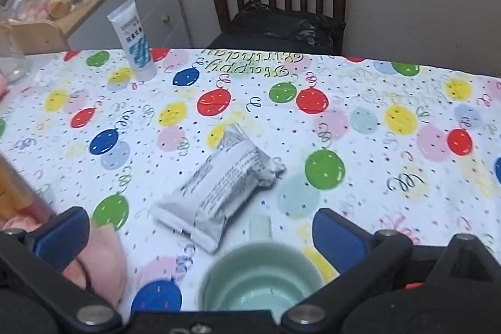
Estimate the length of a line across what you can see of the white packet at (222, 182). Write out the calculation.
Physical span ≈ 10.7 cm
Edge pixels: (181, 231), (255, 146)
Apparent span = √((255 − 181)² + (231 − 146)²) = 113 px
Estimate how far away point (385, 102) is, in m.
0.401
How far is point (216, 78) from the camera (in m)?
0.495
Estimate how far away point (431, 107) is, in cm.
38.0
